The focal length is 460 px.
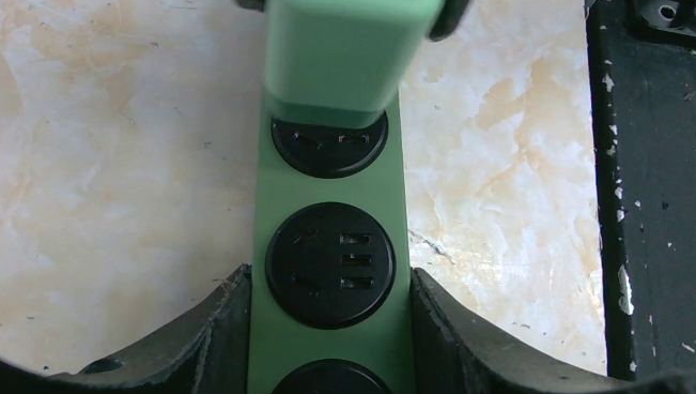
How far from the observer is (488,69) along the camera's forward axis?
0.207 meters

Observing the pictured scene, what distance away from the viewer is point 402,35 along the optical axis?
6.9 cm

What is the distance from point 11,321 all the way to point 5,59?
10.1cm

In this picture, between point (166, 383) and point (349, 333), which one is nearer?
point (166, 383)

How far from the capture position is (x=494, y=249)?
0.174m

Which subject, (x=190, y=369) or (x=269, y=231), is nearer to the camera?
(x=190, y=369)

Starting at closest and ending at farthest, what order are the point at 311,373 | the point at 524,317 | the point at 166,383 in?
the point at 166,383 < the point at 311,373 < the point at 524,317

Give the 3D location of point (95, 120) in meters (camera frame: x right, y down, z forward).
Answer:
(-0.094, -0.028, 0.169)

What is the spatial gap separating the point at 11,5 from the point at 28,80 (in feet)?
0.122

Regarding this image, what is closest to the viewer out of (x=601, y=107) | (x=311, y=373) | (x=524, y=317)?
(x=311, y=373)

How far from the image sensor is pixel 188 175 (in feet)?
0.548

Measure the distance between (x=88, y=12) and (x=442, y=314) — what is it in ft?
0.599

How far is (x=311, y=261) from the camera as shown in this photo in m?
0.128

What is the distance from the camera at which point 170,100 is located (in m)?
0.177

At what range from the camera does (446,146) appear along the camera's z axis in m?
0.189

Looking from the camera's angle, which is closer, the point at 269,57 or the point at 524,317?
the point at 269,57

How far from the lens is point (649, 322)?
0.171 m

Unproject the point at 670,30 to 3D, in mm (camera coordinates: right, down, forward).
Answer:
(148, -76, 219)

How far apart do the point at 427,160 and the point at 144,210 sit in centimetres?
10.7

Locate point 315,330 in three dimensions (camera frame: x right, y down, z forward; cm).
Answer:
(-0.9, 3.6, 12.4)

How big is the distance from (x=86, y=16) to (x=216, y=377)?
0.167m

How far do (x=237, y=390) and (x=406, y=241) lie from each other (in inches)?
2.47

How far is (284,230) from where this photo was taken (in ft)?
0.431
